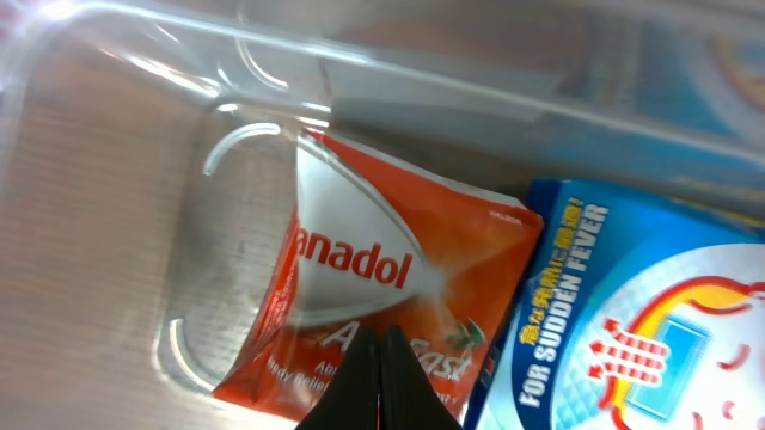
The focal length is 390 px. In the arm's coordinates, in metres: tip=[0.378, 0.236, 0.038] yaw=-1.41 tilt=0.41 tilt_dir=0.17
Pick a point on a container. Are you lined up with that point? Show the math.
Container: at (165, 93)
Spot straight below the gripper: (379, 306)
Error right in the image: about -0.077 m
Error up in the image: about 0.075 m
Image right, in the arm's axes = (cos(yaw), sin(yaw)) = (cos(-1.41), sin(-1.41)) = (0.160, -0.987)
Image up, in the arm's axes = (-sin(yaw), cos(yaw)) = (0.987, 0.160)
Move = error right * image right + error up * image up = -0.077 * (0.160, -0.987) + 0.075 * (0.987, 0.160) = (0.062, 0.088) m
Target = tip + move = (0.378, 0.236) + (0.062, 0.088) = (0.440, 0.324) m
Distance to move = sqrt(0.062^2 + 0.088^2) = 0.108 m
Lined up (within 0.02 m)? 0.108 >= 0.02, so no
